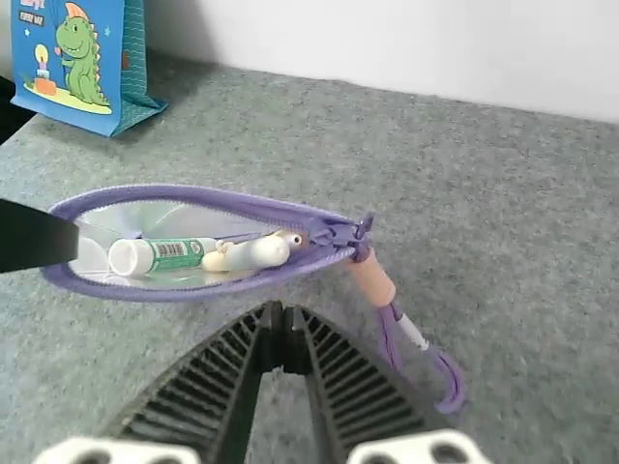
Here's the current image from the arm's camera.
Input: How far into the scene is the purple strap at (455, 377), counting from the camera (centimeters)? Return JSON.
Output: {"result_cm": 28.4}
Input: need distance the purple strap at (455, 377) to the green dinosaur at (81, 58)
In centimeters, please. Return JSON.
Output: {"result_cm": 49.3}
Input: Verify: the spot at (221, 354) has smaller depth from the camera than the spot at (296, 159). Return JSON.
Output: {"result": true}
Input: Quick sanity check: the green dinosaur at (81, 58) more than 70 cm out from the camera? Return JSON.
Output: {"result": false}
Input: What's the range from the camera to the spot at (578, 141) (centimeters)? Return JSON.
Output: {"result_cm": 38.0}
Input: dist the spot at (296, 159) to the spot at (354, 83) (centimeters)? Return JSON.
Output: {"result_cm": 12.6}
